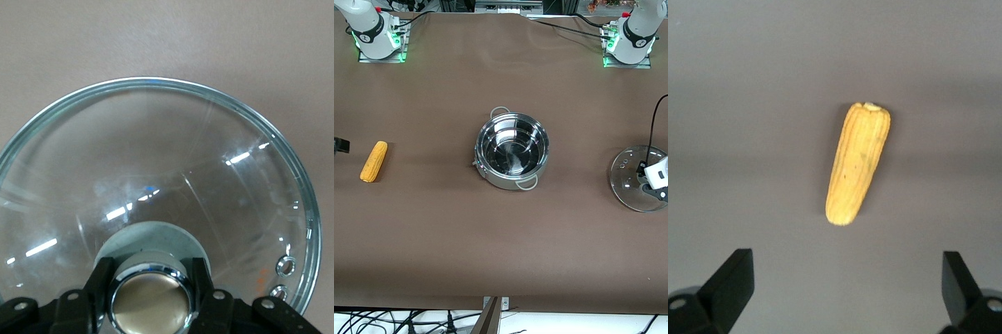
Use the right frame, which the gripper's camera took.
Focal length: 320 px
The corn at 858,164 is approximately 0.050 metres in width.
The distance from the camera to the corn at 858,164 comes out to 0.363 metres.
